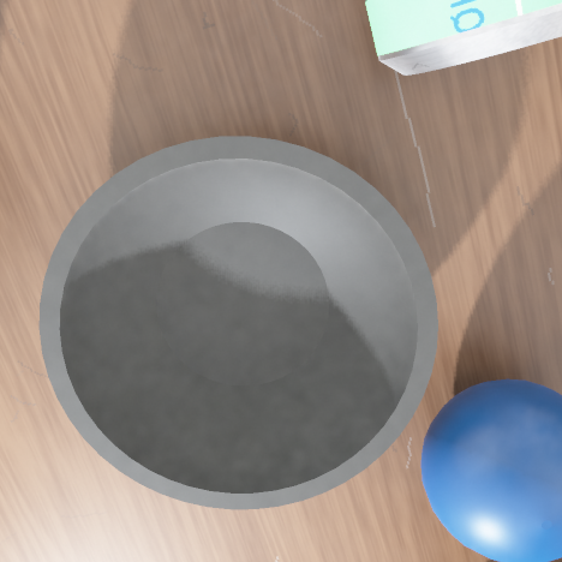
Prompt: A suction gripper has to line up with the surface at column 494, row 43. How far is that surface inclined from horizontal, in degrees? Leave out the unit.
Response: 52

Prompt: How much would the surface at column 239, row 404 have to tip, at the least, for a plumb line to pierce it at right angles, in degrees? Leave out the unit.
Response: 36

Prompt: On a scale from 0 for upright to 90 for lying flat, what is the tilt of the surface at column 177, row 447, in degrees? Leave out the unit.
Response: 34

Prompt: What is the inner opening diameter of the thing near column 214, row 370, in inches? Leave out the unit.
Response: 3

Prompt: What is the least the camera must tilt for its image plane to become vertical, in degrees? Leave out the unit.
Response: 73

